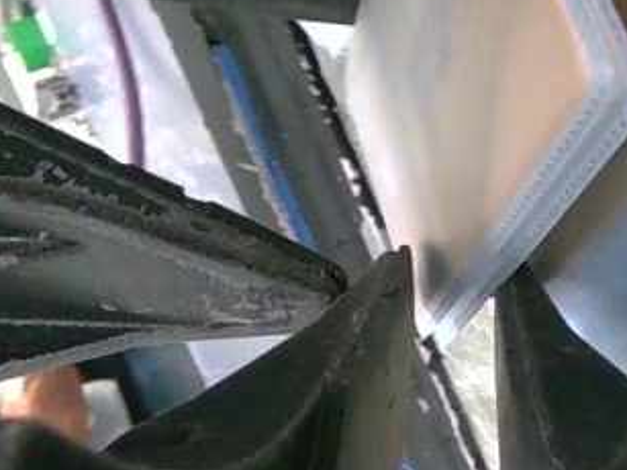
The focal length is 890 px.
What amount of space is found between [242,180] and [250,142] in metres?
0.04

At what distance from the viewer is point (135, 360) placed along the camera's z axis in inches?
41.73

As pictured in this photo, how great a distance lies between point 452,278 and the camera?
135 millimetres

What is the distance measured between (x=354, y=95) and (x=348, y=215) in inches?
3.33

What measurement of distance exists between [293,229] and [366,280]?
16.9 cm

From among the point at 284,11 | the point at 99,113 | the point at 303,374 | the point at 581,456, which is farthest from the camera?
the point at 99,113

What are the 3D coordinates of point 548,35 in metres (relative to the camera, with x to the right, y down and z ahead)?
(0.025, -0.021, 0.090)

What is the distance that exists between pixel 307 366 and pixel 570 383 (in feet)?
0.09

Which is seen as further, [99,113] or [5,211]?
[99,113]

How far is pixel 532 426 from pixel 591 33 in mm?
38

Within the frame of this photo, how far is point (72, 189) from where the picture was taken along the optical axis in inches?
4.28

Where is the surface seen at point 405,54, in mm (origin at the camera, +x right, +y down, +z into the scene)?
(14, -28, 137)

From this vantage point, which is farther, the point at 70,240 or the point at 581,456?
the point at 70,240

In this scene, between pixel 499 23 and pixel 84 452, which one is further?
pixel 499 23

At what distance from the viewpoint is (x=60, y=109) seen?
725 mm

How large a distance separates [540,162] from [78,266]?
6.2cm

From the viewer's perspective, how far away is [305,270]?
0.12 m

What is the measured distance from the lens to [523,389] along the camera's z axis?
3.40 inches

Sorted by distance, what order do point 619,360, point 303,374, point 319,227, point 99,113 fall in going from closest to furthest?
1. point 303,374
2. point 619,360
3. point 319,227
4. point 99,113

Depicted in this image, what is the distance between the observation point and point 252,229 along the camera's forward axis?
12.0 centimetres

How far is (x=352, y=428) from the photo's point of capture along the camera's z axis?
0.09m

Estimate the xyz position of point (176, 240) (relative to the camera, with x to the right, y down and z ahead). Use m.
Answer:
(-0.016, 0.000, 0.114)

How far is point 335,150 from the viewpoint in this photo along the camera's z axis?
23.9 cm
